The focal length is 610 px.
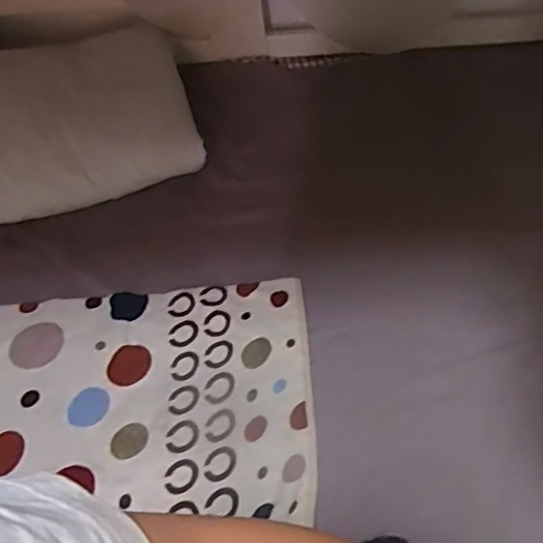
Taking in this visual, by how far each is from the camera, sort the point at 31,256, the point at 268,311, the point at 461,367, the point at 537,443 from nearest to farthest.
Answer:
the point at 537,443
the point at 461,367
the point at 268,311
the point at 31,256

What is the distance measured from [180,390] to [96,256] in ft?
1.234

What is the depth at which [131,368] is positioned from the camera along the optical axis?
3.684 feet

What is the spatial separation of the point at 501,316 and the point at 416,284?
6.88 inches

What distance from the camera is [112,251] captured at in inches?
50.74

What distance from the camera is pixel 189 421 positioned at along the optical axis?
3.425 ft

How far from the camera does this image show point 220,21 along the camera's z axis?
5.013 ft

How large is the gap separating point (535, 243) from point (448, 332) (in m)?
0.248

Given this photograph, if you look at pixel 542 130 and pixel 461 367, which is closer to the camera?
pixel 461 367

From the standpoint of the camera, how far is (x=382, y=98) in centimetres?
143.7

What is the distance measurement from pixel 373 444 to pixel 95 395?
0.499m

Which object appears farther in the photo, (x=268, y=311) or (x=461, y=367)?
(x=268, y=311)

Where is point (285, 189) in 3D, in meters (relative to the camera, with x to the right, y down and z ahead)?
(0.034, -0.182, 1.364)

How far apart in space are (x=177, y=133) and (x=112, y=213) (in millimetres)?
234

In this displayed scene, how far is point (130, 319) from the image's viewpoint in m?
1.186

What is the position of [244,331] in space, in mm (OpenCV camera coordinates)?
(-49, 112, 1133)

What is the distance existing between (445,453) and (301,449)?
238 millimetres

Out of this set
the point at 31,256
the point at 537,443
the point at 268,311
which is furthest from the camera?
the point at 31,256

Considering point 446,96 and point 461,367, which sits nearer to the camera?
point 461,367

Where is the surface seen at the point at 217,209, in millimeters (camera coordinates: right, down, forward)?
(-116, -133, 1342)

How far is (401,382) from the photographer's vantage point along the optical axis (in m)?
1.059

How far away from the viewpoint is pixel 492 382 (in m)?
1.015

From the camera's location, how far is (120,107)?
1401 mm
